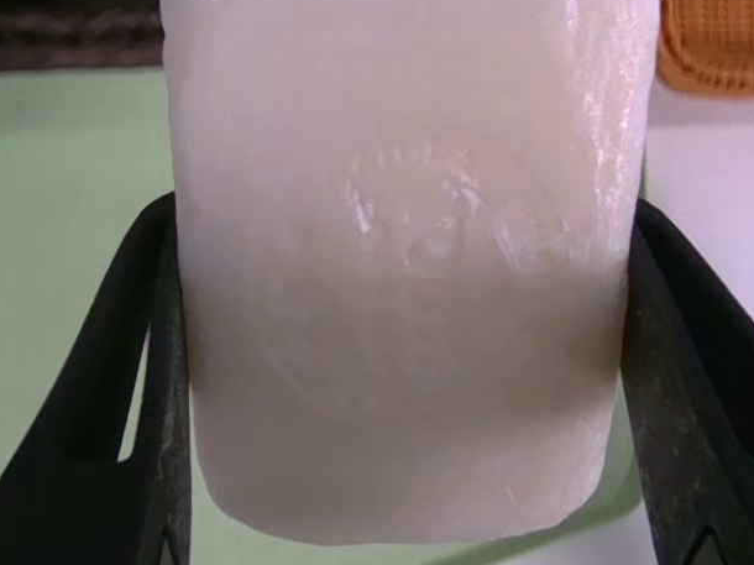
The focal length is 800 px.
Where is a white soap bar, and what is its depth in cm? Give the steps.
Location: (407, 63)
Edges: (179, 241), (630, 230)
Size in the image = √((630 − 179)² + (241 − 230)²) = 451 px
Physical size ≈ 5.5 cm
Depth = focal length × physical size / size in the image = 800 × 5.5 / 451 = 9.8 cm
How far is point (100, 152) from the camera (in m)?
0.319
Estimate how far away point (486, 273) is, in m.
0.097
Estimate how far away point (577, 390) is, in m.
0.102
